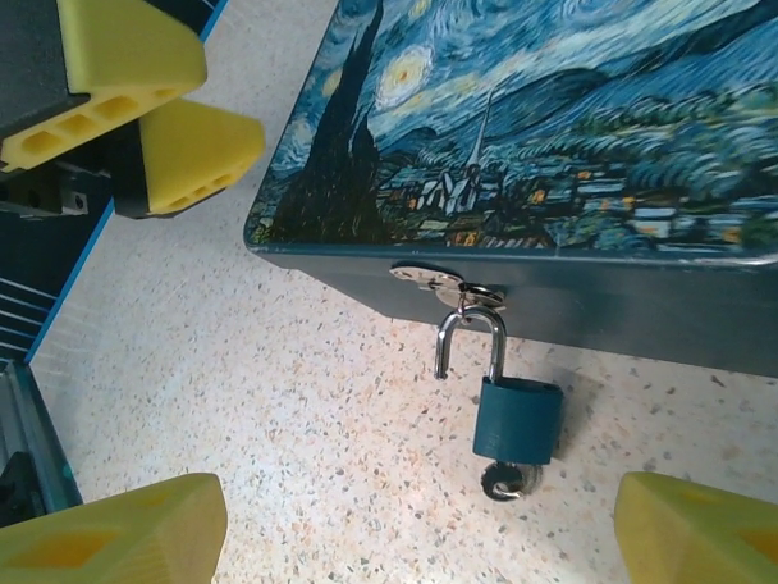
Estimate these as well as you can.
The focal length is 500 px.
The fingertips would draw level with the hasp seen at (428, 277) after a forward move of 0.054 m.
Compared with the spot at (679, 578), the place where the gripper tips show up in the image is higher.
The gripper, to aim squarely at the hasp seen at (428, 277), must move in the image up.
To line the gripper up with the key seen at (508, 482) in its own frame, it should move 0.029 m right and 0.045 m down.
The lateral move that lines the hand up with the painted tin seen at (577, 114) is 0.034 m right.
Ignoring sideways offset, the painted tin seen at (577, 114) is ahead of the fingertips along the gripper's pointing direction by 0.047 m.
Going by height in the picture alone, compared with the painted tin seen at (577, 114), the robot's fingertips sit lower.
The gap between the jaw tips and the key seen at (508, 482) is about 0.073 m.
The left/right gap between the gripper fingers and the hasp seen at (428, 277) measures 0.003 m right.
